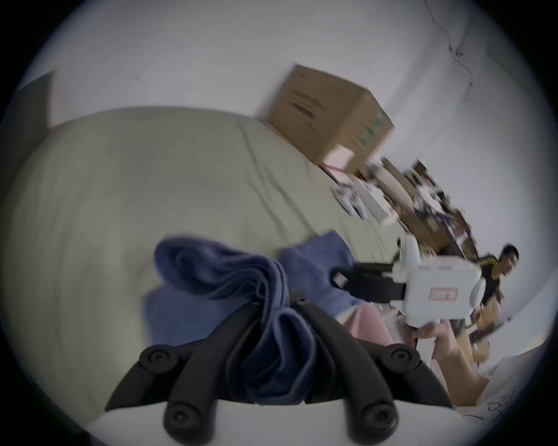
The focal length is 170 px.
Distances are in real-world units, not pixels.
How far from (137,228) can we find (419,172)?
362.8 cm

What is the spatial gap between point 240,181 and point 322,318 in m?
0.437

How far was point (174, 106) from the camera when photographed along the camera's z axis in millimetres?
660

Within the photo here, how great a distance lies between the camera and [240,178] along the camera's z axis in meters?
0.462

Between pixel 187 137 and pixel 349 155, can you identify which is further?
pixel 349 155

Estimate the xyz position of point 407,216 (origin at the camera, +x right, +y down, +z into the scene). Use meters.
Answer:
(1.228, -0.073, 1.275)

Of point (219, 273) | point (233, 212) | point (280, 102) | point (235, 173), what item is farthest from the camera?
point (280, 102)

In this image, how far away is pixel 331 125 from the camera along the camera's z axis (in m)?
0.707

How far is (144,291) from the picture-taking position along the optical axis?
0.177 meters

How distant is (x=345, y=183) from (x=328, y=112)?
408mm

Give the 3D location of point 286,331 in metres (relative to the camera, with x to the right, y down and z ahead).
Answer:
(0.004, 0.057, 0.076)

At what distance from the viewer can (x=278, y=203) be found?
1.519 ft

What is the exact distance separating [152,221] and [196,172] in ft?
0.641

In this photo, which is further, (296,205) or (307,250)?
(296,205)

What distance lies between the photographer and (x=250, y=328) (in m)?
0.070

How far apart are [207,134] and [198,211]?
0.429 m

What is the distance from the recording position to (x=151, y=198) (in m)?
0.278

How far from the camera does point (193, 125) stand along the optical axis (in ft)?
1.886

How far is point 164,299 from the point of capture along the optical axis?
183 millimetres

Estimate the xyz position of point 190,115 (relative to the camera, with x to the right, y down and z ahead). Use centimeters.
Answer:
(-45.0, -55.4, 64.5)

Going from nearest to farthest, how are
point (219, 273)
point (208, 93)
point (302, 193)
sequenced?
1. point (219, 273)
2. point (302, 193)
3. point (208, 93)

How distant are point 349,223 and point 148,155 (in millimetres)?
717

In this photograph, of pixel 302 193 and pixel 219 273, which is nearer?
pixel 219 273
